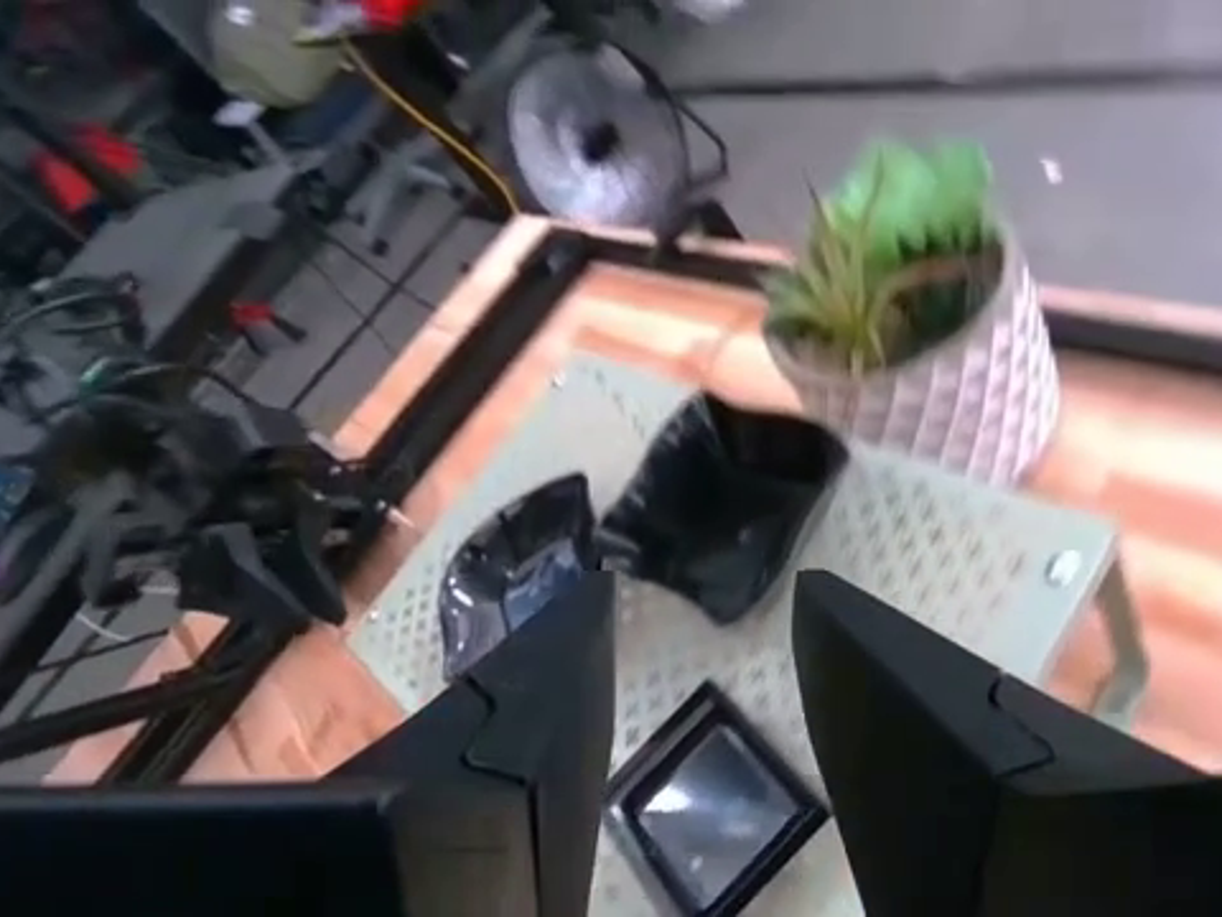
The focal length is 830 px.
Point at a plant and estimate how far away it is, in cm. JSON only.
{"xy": [879, 291], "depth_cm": 37.3}
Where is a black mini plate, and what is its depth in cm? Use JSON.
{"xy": [714, 813], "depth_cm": 27.1}
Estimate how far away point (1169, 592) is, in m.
0.384
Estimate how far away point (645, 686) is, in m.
0.341
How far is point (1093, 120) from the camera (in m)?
1.744
